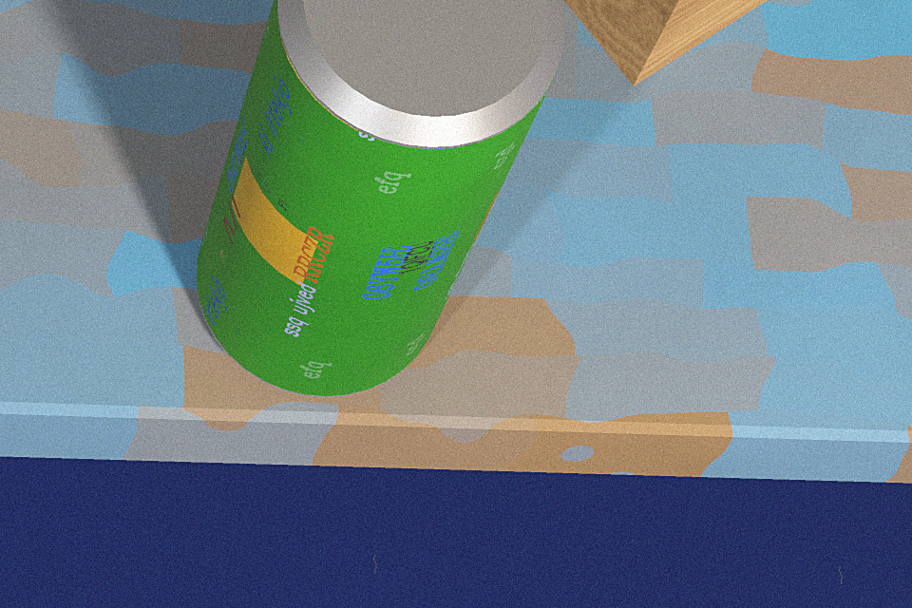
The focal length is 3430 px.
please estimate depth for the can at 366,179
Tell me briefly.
Roughly 62.7 cm from the viewpoint.
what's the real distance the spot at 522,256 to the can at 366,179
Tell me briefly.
Approximately 13.0 cm.
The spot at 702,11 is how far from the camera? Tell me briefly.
Roughly 75.8 cm.
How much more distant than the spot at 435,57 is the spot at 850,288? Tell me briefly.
Approximately 15.0 cm.
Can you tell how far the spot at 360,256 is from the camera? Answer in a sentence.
The spot at 360,256 sits about 65.8 cm away.
